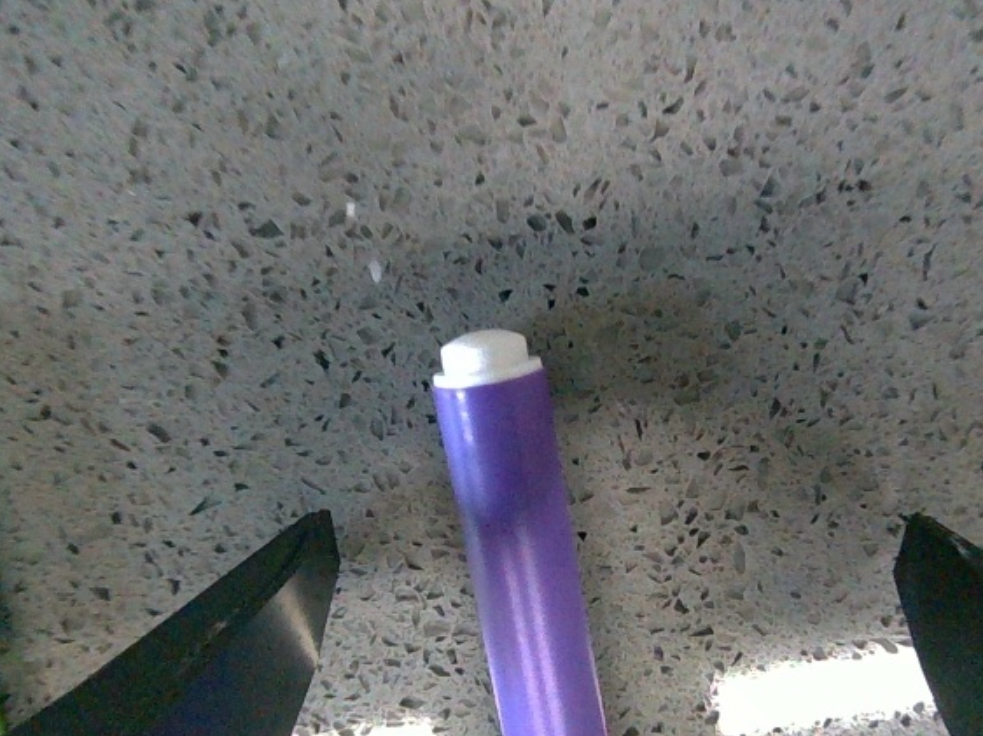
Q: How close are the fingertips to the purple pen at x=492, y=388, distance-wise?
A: About 1.2 in from the purple pen at x=492, y=388.
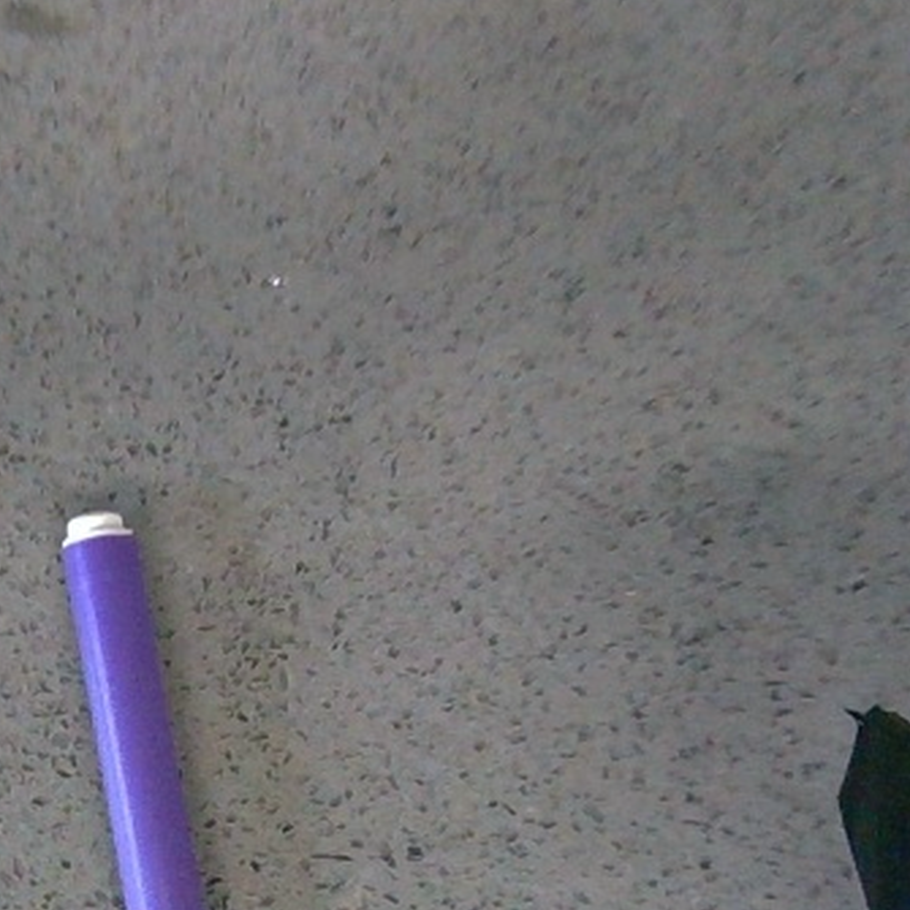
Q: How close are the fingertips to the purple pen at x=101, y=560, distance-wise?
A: About 5.2 in from the purple pen at x=101, y=560.
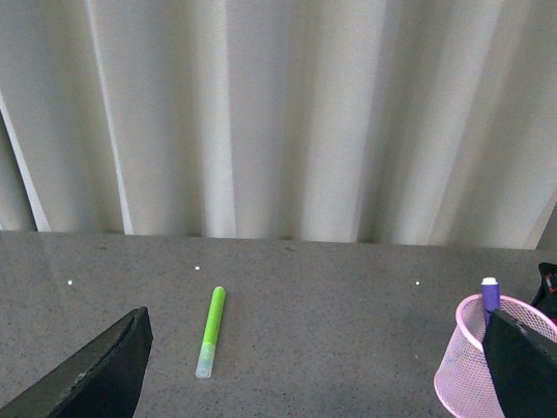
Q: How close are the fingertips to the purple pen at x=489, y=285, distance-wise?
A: About 13.7 in from the purple pen at x=489, y=285.
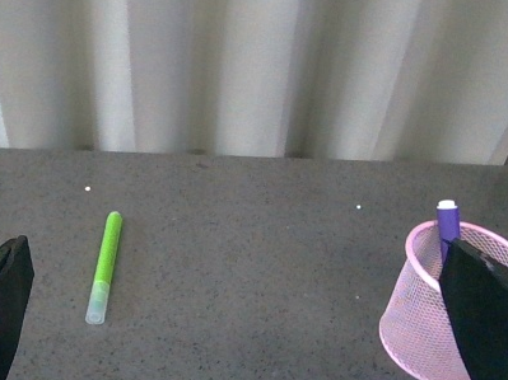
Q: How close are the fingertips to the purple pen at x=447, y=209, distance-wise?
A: About 13.7 in from the purple pen at x=447, y=209.
